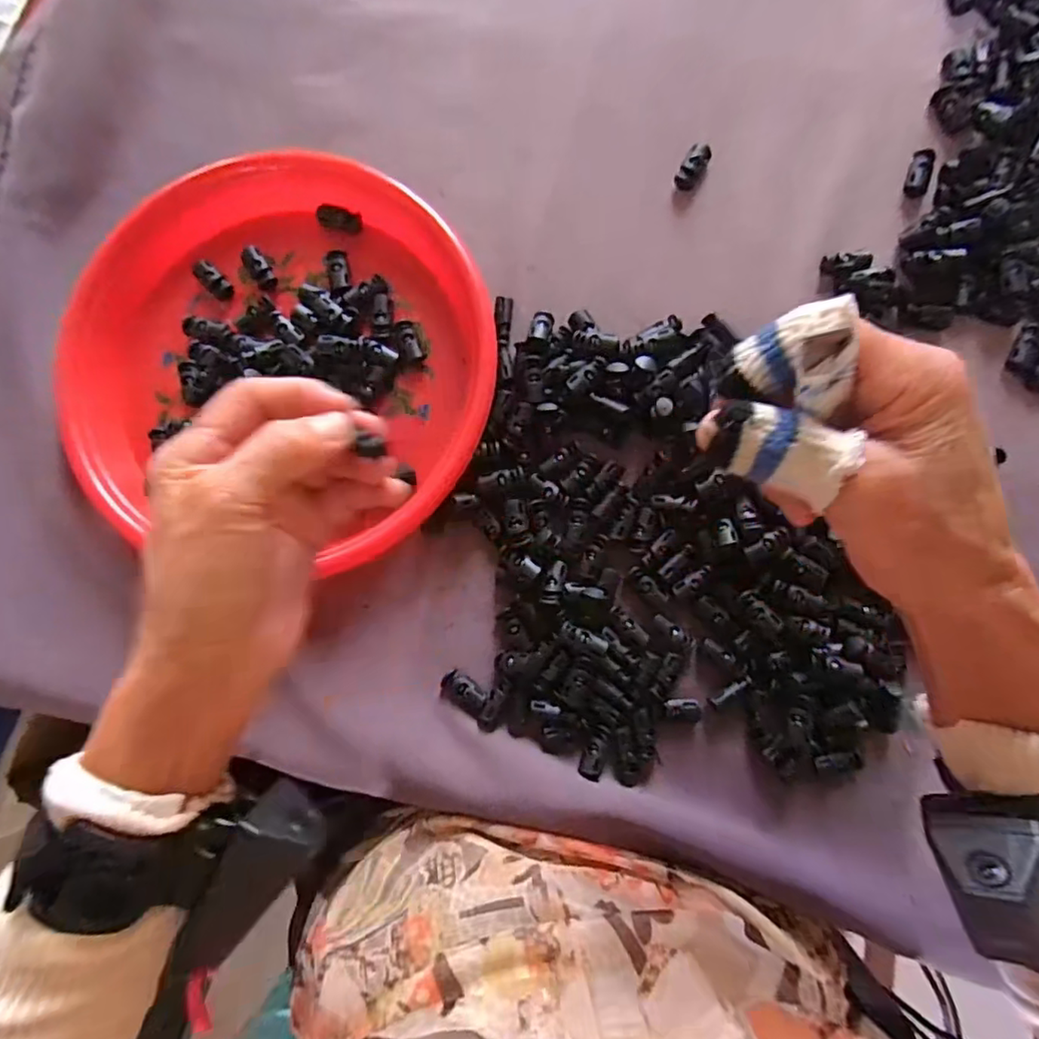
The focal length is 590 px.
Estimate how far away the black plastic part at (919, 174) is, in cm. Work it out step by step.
Edges: (926, 148), (912, 200)
Physical span ~ 3.3 cm
Apparent span = sqrt((926 - 912)**2 + (200 - 148)**2) = 54 px
Distance from the camera = focal length * physical span / apparent span = 590 * 3.3 / 54 = 36.1 cm
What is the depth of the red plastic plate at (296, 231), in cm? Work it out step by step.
Edges: (55, 362), (498, 362)
Physical span ~ 27.0 cm
Apparent span = 498 - 55 = 443 px
Distance from the camera = focal length * physical span / apparent span = 590 * 27.0 / 443 = 36.0 cm
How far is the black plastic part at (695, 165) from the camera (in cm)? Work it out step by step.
Edges: (706, 144), (681, 192)
Physical span ~ 3.5 cm
Apparent span = sqrt((706 - 681)**2 + (192 - 144)**2) = 54 px
Distance from the camera = focal length * physical span / apparent span = 590 * 3.5 / 54 = 38.2 cm
